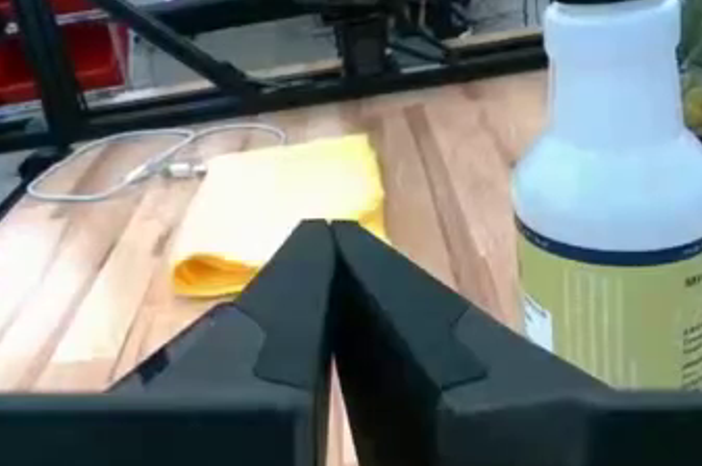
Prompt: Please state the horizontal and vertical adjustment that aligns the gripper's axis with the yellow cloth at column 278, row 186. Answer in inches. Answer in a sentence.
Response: Move the gripper 0.2 inches to the left and 6.7 inches down.

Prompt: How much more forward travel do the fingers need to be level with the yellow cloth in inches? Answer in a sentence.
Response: The along-axis distance from the fingertips to the yellow cloth works out to 15.5 inches.

